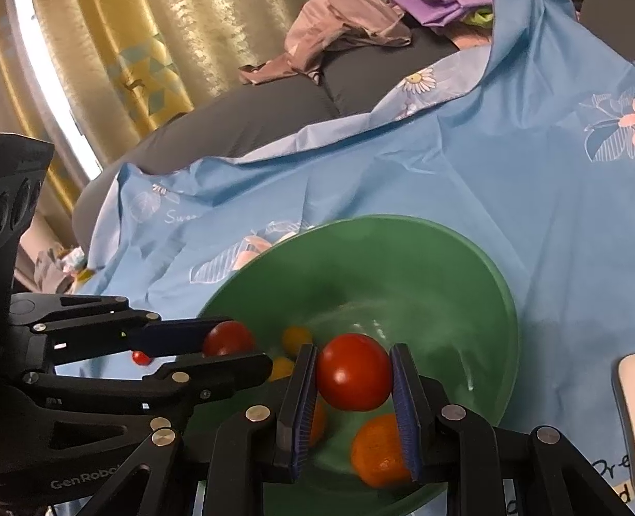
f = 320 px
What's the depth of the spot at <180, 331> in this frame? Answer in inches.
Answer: Approximately 5.7 inches.
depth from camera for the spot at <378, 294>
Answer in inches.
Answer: 9.6 inches.
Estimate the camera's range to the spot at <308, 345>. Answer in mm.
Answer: Maybe 116 millimeters.
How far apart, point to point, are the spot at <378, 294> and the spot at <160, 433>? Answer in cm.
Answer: They're about 20.0 centimeters apart.
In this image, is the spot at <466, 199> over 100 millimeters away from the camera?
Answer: Yes.
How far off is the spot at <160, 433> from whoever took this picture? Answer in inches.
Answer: Looks like 2.6 inches.
